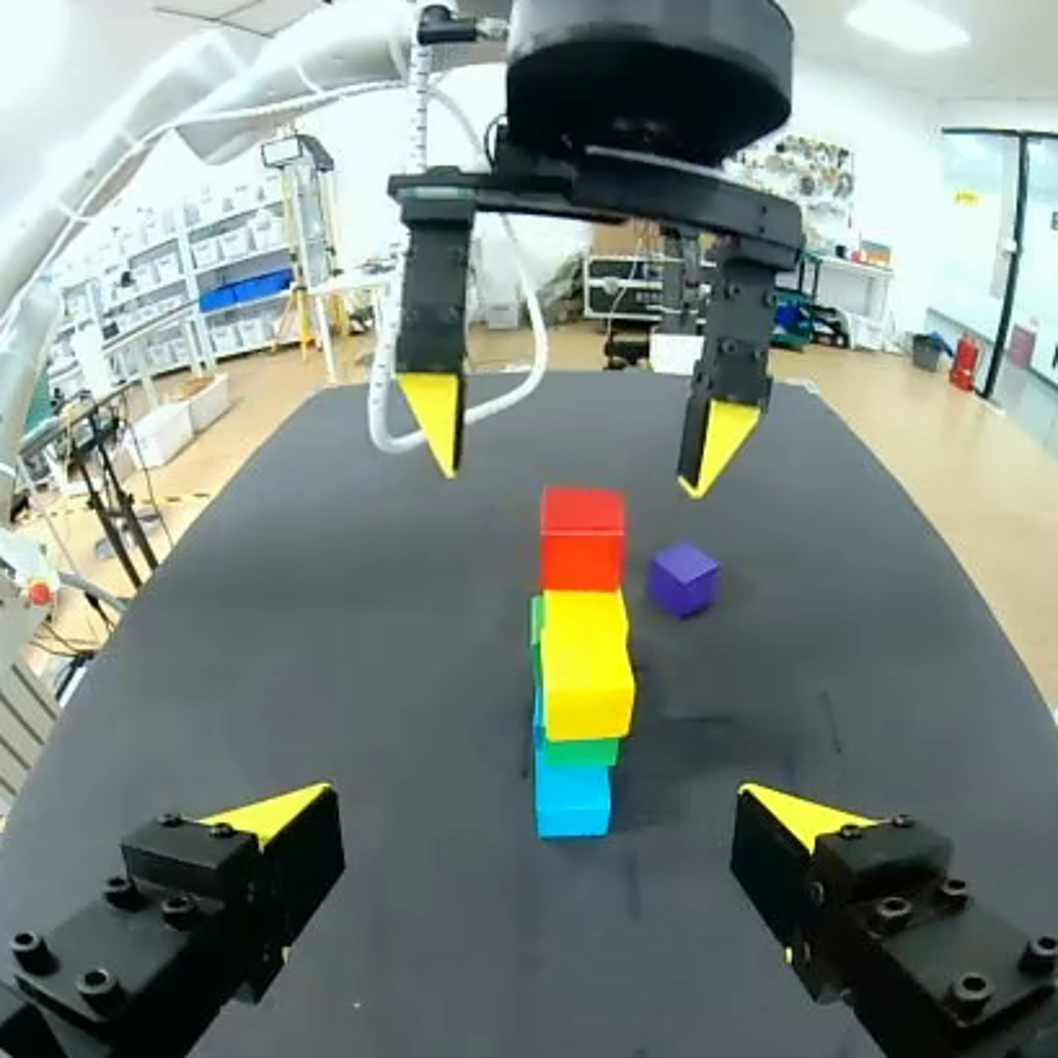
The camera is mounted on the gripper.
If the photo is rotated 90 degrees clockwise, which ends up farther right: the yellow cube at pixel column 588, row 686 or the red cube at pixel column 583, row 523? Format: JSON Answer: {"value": "the red cube"}
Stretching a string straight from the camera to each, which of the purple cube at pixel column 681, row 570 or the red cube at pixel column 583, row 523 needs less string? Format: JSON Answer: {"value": "the red cube"}
